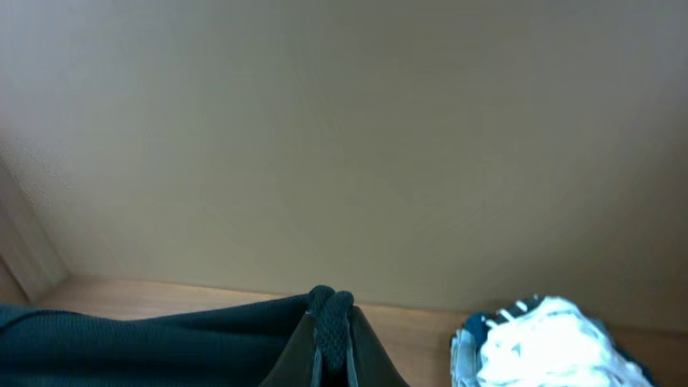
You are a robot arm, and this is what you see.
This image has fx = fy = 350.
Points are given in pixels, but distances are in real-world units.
The segment joining the spot at (157, 280) and the spot at (271, 112) has a length of 63.5 centimeters.
Of the spot at (271, 112) and the spot at (153, 285), the more remote from the camera is the spot at (153, 285).
From where the picture was taken, the spot at (157, 280) is about 94.0 centimeters away.
The distance between the lens and the spot at (639, 94) is 44.6 centimeters.
In this image, the depth of the spot at (589, 245) is roughly 58.5 centimeters.
